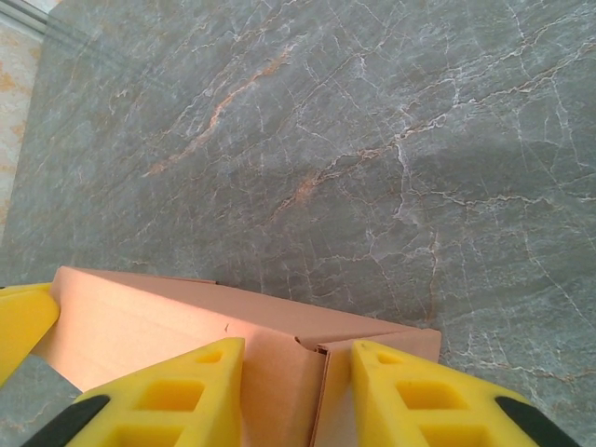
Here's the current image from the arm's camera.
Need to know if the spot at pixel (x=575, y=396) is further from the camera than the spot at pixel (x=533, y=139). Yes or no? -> No.
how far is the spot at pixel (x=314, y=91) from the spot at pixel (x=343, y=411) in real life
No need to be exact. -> ~0.19 meters.
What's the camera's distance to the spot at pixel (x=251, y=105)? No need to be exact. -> ~0.26 meters.
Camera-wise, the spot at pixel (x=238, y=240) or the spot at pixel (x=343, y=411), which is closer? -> The spot at pixel (x=343, y=411).
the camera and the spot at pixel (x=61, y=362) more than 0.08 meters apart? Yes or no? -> Yes.
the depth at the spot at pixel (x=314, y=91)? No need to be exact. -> ~0.23 meters.
